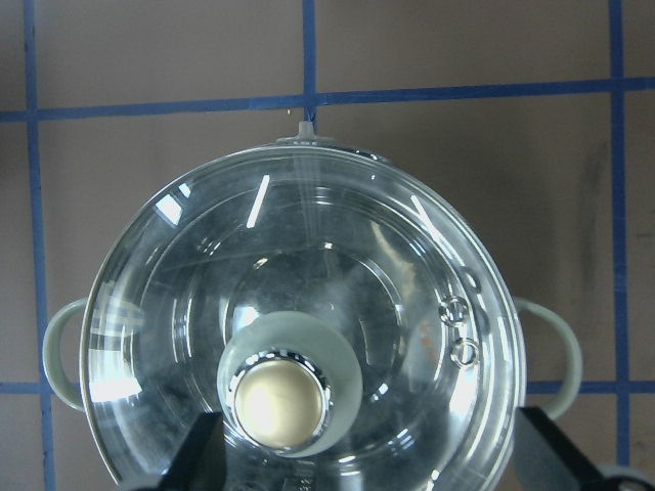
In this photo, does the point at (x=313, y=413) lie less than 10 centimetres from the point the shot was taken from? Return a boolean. false
